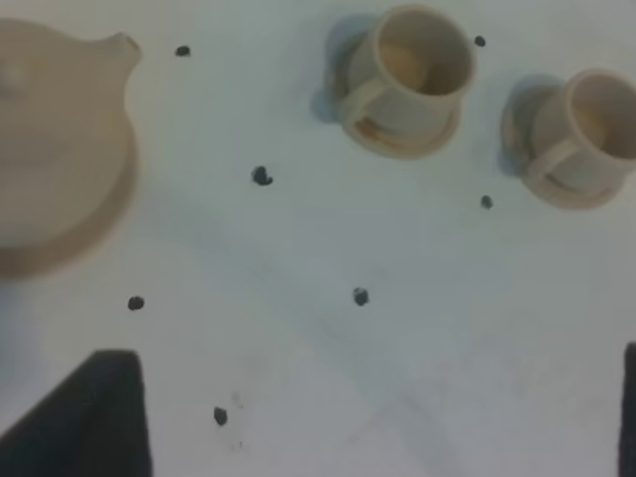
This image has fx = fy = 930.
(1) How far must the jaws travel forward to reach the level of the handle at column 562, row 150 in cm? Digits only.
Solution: 33.1
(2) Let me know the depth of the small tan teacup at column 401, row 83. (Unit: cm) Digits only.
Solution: 44.1
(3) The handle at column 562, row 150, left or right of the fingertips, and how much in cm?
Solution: right 10.6
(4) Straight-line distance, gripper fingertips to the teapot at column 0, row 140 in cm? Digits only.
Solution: 25.3
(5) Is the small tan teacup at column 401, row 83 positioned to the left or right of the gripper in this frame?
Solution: right
